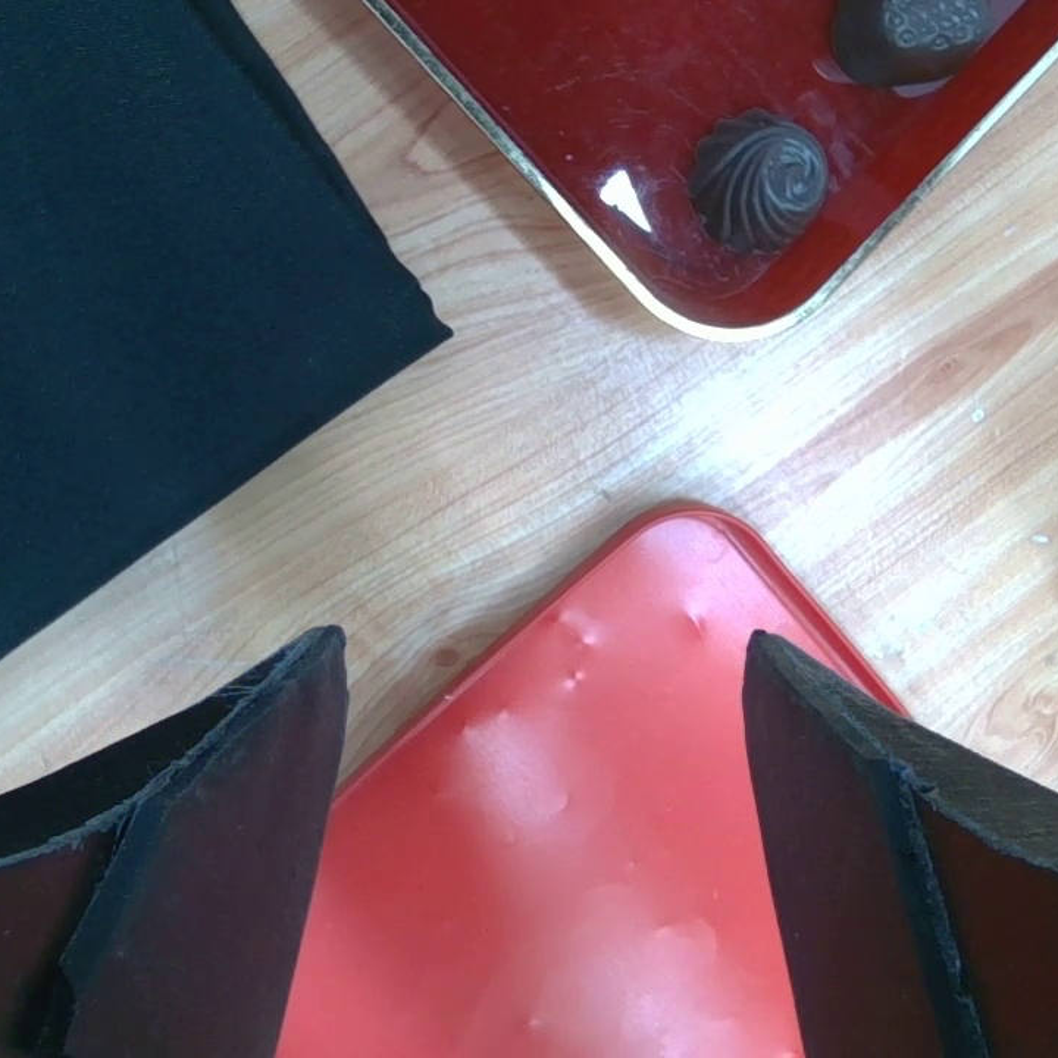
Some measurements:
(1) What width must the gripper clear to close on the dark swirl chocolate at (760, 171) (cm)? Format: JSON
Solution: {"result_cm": 2.8}
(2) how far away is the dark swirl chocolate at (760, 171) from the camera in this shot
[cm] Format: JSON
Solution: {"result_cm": 19.5}
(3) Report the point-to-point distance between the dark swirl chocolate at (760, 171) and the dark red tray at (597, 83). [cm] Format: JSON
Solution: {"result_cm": 4.0}
